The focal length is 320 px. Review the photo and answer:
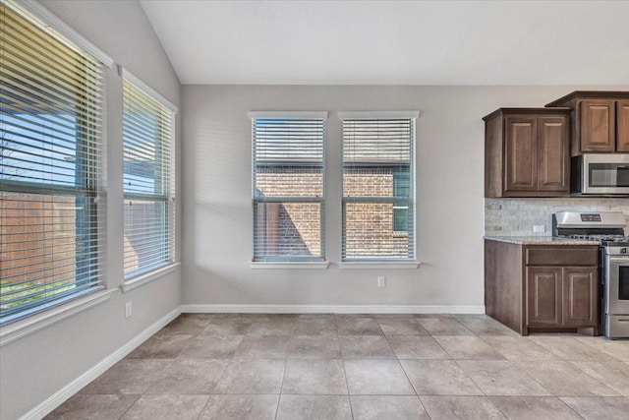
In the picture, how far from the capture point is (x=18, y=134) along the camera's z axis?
69.1 inches

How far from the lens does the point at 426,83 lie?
3715mm

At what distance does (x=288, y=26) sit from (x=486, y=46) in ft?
6.73

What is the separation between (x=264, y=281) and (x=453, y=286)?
7.40 feet

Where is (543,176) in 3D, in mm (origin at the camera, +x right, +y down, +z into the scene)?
(2451, -358, 3381)

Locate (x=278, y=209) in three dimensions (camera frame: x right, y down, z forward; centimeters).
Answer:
(-43, -1, 379)

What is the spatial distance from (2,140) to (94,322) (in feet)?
4.44

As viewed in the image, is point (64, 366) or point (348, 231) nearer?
point (64, 366)

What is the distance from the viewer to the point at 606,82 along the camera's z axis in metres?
3.68

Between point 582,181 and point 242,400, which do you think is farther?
point 582,181

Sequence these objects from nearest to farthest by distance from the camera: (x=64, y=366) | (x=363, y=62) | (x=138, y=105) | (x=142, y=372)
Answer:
(x=64, y=366)
(x=142, y=372)
(x=138, y=105)
(x=363, y=62)

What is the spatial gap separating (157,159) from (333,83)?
215 centimetres

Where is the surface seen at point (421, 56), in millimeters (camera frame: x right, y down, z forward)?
(1146, -1648, 3389)

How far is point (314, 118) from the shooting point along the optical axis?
373 cm

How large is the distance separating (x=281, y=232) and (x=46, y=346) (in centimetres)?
232

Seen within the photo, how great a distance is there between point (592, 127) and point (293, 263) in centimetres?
351

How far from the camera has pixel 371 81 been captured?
12.1 feet

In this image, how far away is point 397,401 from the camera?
2035mm

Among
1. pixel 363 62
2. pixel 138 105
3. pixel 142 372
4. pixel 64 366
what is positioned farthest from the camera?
pixel 363 62

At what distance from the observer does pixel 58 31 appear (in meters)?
1.97

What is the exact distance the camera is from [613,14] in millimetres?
2916

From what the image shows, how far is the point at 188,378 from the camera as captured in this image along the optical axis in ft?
7.63

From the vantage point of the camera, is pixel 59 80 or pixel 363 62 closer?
pixel 59 80
